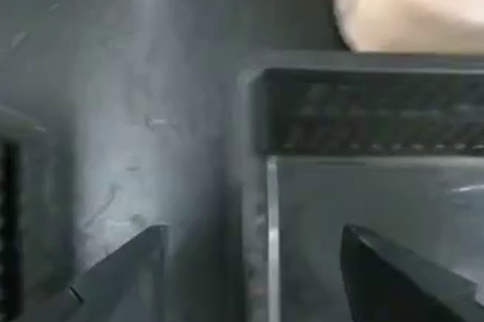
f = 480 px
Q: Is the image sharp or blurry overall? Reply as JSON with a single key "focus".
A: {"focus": "blurry"}
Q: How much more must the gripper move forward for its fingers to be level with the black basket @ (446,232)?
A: 5.0 centimetres.
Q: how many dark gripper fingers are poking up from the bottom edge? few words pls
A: two fingers
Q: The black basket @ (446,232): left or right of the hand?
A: Right.
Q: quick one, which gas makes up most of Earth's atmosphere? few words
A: Nitrogen
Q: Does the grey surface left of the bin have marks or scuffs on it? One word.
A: Yes
